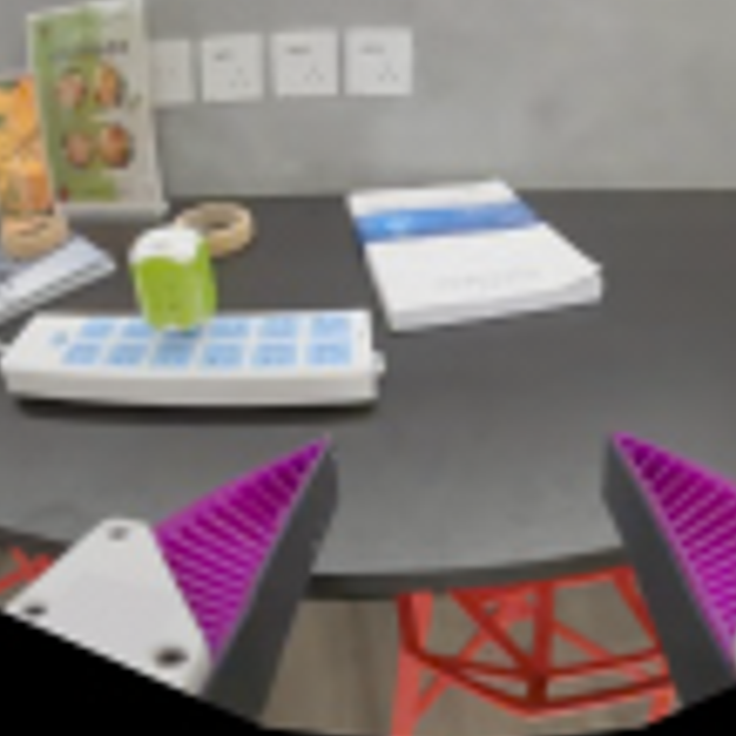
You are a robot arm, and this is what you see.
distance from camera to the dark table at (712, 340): 480 millimeters
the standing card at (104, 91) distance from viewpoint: 682 millimeters
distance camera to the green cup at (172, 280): 432 millimeters
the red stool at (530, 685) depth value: 507 millimeters
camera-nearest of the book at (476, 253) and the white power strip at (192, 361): The white power strip
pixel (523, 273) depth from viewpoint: 568 millimeters
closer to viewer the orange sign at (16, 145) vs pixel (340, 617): The orange sign at (16, 145)
